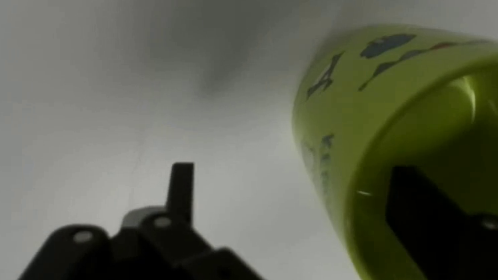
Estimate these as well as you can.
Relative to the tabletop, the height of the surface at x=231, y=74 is 0.0 cm.
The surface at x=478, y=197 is 3.8 cm above the tabletop.
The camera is 21.2 cm above the tabletop.
